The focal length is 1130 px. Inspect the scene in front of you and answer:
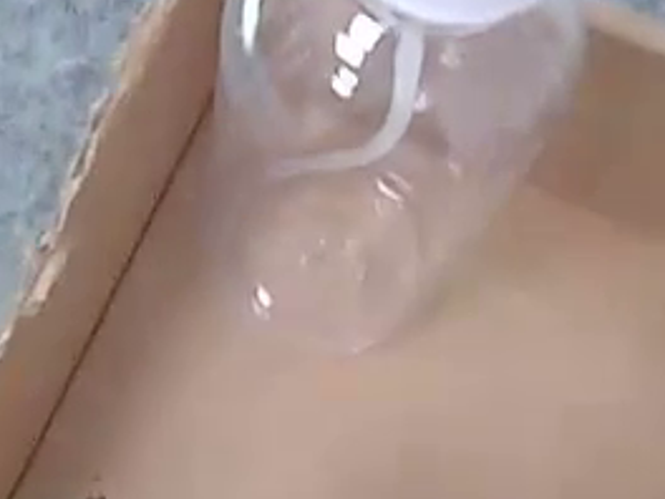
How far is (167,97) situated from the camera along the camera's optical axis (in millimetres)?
224

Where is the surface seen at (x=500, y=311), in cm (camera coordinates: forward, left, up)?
(25.1, -3.6, -1.4)

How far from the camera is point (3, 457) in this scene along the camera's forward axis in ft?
0.69

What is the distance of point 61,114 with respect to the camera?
0.825 feet

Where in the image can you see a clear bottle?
(386, 172)

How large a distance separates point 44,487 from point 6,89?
3.51 inches

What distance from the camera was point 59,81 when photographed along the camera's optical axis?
255 millimetres

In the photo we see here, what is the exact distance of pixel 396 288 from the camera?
0.704 ft

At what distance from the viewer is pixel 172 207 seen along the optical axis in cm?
25.0

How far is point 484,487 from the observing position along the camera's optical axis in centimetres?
23.9

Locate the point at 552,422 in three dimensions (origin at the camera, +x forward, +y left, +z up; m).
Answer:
(0.245, -0.047, -0.037)

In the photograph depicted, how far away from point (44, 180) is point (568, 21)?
12.3 cm

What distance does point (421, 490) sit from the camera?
0.777 feet

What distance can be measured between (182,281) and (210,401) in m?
0.03
